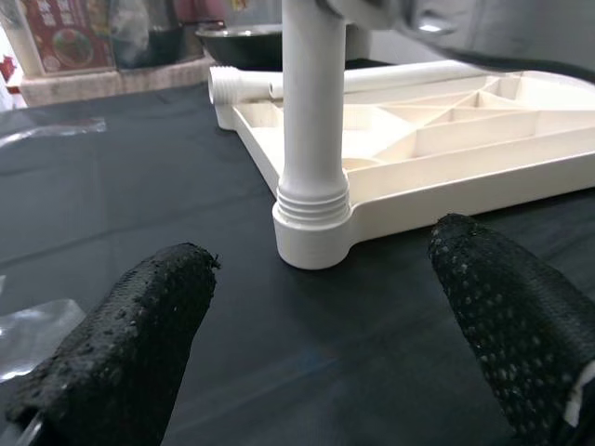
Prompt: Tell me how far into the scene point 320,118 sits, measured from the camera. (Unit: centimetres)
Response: Point 320,118 is at a depth of 20.6 cm.

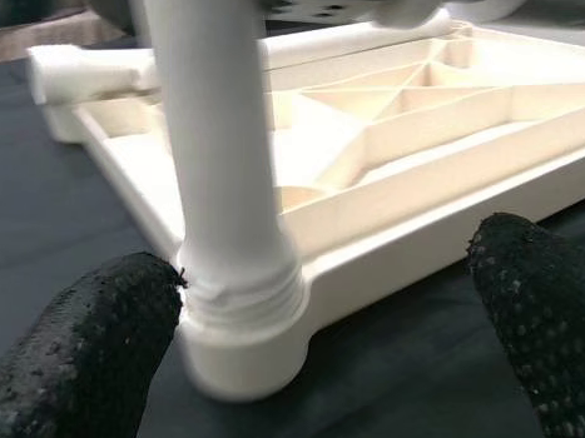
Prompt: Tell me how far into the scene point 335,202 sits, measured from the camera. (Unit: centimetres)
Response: Point 335,202 is at a depth of 21.6 cm.

